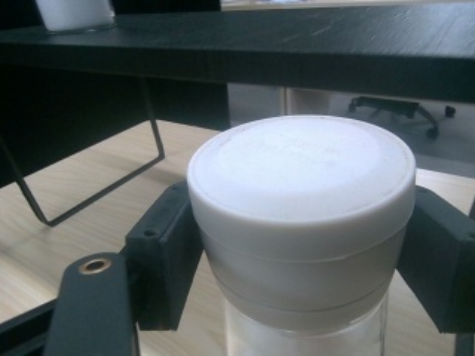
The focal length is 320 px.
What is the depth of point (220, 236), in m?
0.065
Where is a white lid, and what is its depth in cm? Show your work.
Pixel: (302, 180)
Edge pixels: (189, 188), (413, 188)
Size in pixels = 413 − 189 = 224 px
Physical size ≈ 4.6 cm
Distance = focal length × physical size / size in pixels = 320 × 4.6 / 224 = 6.6 cm
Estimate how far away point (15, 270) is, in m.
0.349
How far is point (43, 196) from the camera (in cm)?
47.0
